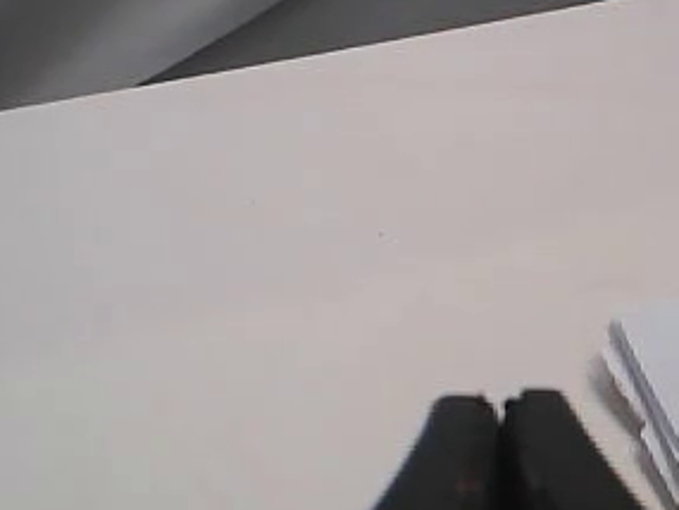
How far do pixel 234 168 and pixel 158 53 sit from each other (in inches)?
14.07

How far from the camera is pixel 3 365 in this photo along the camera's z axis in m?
0.48

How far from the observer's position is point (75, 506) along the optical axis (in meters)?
0.41

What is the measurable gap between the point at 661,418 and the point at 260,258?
8.03 inches

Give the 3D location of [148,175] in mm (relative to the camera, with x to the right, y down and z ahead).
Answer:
(-93, -40, 595)

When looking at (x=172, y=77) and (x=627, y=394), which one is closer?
(x=627, y=394)

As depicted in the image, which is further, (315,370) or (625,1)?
(625,1)

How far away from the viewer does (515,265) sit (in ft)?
1.57

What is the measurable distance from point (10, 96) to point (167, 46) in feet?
0.39

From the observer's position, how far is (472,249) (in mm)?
495

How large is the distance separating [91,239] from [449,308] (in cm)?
18.0

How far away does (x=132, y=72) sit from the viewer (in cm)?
91.9

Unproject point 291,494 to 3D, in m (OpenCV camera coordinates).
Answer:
(-0.015, 0.078, 0.392)

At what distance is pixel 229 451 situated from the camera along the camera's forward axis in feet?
1.36

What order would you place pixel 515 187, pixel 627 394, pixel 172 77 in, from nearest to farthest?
1. pixel 627 394
2. pixel 515 187
3. pixel 172 77

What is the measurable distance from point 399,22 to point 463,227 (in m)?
0.49

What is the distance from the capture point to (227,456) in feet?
1.35

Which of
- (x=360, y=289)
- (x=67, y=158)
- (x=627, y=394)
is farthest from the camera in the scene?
(x=67, y=158)

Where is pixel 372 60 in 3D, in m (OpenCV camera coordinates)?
(0.019, -0.111, 0.668)

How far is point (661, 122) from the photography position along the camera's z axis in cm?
55.8

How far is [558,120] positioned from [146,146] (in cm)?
21.3

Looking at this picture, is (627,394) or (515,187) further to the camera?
(515,187)

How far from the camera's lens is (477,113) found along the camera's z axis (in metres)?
0.60
